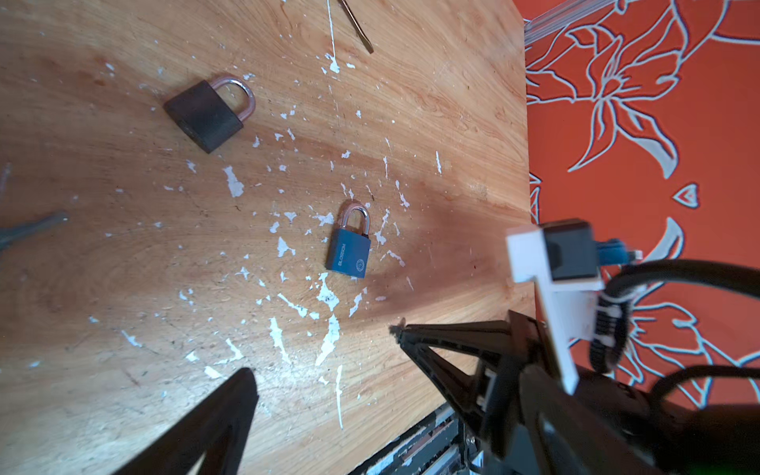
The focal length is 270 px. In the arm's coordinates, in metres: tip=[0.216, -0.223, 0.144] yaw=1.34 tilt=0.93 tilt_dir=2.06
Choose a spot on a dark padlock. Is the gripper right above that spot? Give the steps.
Dark padlock: at (203, 115)
Where the gripper would land: (247, 319)
Offset right in the picture ≈ -0.035 m
Offset up in the picture ≈ 0.122 m
Picture right, in the arm's axes = (cos(yaw), sin(yaw)) = (cos(1.34), sin(1.34)) = (0.229, 0.973)
Picture up, in the arm's axes = (-sin(yaw), cos(yaw)) = (-0.973, 0.229)
Move = offset right × picture right + offset up × picture up = -0.035 × (0.229, 0.973) + 0.122 × (-0.973, 0.229) = (-0.127, -0.006) m
New position = tip + move = (0.216, -0.223) + (-0.127, -0.006) = (0.089, -0.229) m
Distance to move = √((-0.127)² + (-0.006)²) = 0.127 m
Lined up (within 0.02 m)? 0.127 ≥ 0.02, so no
